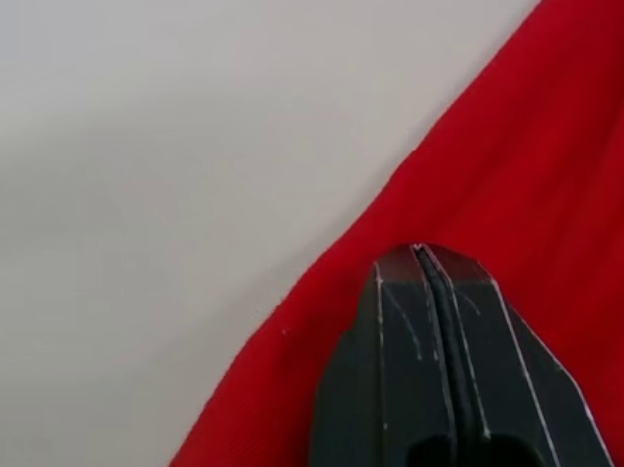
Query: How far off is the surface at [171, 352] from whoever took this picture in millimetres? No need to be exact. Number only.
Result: 93
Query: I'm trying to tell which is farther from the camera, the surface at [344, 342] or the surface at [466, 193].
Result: surface at [466, 193]
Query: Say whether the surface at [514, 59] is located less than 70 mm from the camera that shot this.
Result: no
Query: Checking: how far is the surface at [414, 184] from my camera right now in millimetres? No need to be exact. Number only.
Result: 104
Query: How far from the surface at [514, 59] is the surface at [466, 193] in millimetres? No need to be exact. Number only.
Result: 37
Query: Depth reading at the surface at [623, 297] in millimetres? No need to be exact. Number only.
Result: 96
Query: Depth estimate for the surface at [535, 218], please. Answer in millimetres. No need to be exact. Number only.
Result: 104
